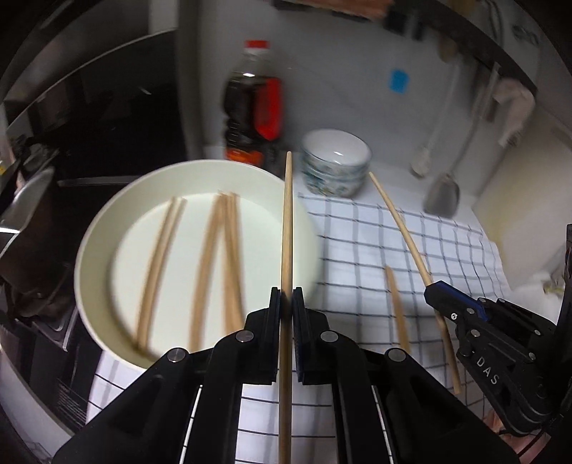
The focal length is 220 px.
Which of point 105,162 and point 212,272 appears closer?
point 212,272

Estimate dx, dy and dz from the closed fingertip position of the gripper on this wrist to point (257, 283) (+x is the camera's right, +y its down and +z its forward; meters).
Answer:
(-0.033, 0.017, 0.116)

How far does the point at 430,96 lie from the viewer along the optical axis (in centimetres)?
28.4

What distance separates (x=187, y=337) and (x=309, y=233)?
173 millimetres

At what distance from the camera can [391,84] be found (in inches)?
9.72

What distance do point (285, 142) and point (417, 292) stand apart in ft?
1.196

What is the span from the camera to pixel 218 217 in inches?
11.68

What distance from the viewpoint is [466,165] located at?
376 millimetres

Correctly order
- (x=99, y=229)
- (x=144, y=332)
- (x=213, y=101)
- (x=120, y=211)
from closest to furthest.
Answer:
(x=144, y=332), (x=99, y=229), (x=120, y=211), (x=213, y=101)

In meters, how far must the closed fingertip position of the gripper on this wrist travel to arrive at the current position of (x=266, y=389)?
0.139

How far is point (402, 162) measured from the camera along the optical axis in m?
0.414

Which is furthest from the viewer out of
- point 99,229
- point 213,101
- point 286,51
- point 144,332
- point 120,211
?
point 213,101

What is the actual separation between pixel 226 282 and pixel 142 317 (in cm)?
11.1

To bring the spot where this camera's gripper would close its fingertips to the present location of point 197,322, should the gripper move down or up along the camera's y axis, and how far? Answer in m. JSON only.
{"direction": "down", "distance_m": 0.054}

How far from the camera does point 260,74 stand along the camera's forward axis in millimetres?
245

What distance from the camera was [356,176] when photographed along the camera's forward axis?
0.332 m

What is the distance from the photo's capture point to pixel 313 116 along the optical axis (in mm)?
366

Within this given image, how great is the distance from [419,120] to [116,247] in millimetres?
575

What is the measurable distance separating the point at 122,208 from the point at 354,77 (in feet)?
1.411

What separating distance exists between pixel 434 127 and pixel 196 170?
458 mm

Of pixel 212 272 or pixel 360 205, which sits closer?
pixel 212 272

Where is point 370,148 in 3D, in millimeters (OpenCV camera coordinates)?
(175, -187, 403)

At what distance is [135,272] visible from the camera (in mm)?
232

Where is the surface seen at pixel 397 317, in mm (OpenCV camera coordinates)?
(150, 106, 255)

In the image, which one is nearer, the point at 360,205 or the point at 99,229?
the point at 99,229

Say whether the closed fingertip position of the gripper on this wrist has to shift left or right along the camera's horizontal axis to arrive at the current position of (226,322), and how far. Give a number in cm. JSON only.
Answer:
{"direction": "left", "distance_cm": 6.2}

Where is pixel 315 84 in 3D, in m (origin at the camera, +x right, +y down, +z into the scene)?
(0.051, -0.272, 0.316)
